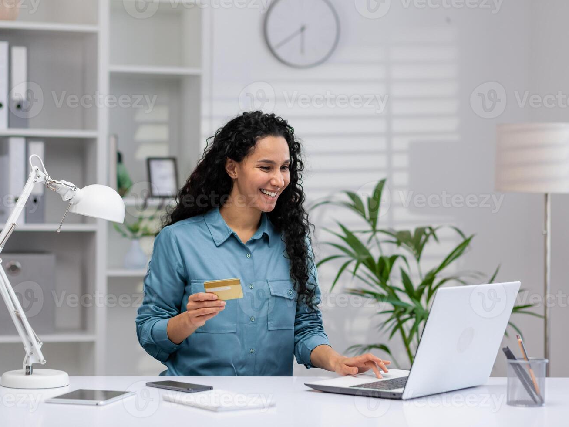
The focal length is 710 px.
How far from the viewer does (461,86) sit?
3669 mm

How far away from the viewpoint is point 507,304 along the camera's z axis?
64.9 inches

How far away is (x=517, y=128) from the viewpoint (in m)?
2.83

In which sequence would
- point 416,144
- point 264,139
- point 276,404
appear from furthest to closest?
point 416,144 > point 264,139 > point 276,404

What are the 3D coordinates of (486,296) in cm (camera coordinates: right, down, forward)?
(45, 19, 158)

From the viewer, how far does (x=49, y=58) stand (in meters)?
3.32

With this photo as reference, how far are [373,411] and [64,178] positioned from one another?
7.71 ft

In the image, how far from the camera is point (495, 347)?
67.6 inches

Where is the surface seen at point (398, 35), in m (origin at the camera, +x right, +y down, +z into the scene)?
(0.58, -0.91, 3.61)

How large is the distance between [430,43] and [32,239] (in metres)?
2.19

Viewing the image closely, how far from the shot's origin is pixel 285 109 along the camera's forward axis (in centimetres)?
346

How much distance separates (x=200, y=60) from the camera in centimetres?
323

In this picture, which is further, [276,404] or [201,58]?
[201,58]

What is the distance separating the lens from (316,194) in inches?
138

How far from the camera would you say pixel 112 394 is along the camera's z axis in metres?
1.53

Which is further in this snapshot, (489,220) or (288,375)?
(489,220)

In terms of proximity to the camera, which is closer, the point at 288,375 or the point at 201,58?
the point at 288,375

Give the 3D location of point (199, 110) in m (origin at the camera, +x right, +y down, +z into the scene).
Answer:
(-0.39, -0.48, 3.29)

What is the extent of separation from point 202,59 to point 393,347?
171 cm

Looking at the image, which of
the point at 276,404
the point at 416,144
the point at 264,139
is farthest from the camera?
the point at 416,144

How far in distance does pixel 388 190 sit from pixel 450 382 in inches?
79.9

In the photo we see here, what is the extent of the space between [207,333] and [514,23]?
2600 millimetres

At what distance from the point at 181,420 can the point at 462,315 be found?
646mm
